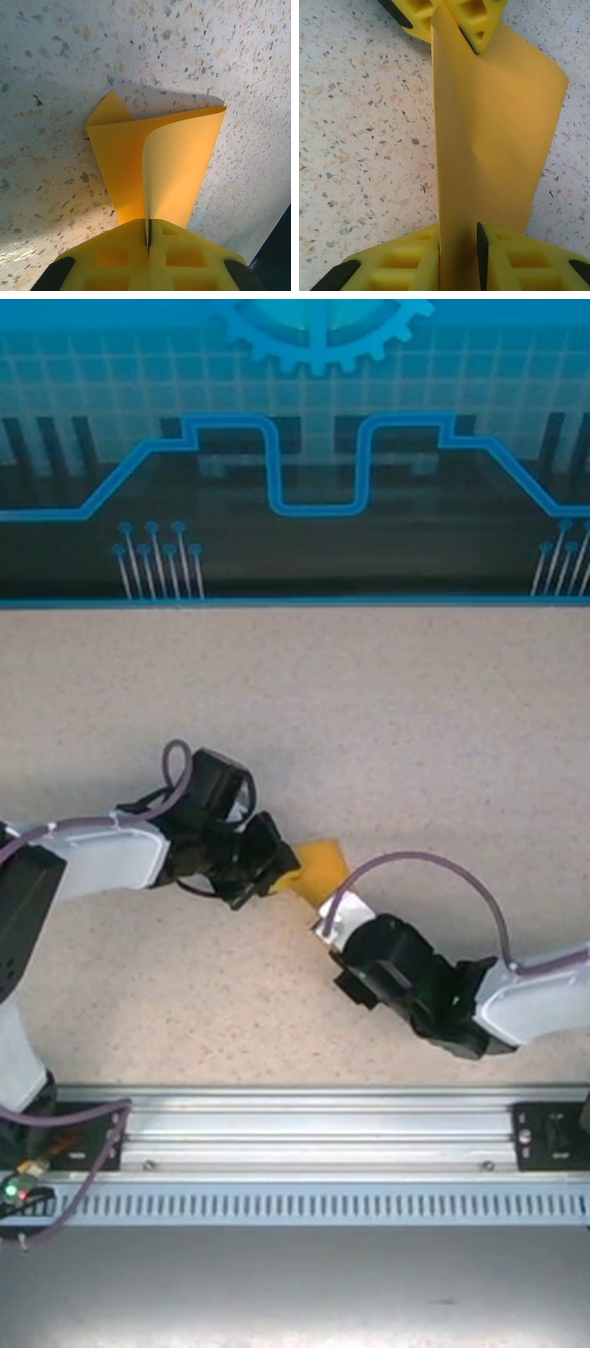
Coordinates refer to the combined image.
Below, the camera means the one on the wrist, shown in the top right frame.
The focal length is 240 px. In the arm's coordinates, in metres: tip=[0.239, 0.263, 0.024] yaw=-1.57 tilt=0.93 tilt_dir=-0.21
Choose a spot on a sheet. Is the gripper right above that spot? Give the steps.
Sheet: pixel (495, 120)
Where the gripper would land: (463, 236)
Offset right in the picture ≈ 0.022 m
Offset up in the picture ≈ 0.063 m
Picture right, in the arm's axes = (cos(yaw), sin(yaw)) = (cos(-1.57), sin(-1.57)) = (0.001, -1.000)
Picture up, in the arm's axes = (-sin(yaw), cos(yaw)) = (1.000, 0.001)
Move = offset right · picture right + offset up · picture up = 0.022 · (0.001, -1.000) + 0.063 · (1.000, 0.001) = (0.063, -0.022) m
Target = tip + move = (0.239, 0.263) + (0.063, -0.022) = (0.302, 0.241) m
Length of the move = √(0.063² + (-0.022)²) = 0.067 m
Lined up (within 0.02 m)? 0.067 ≥ 0.02, so no
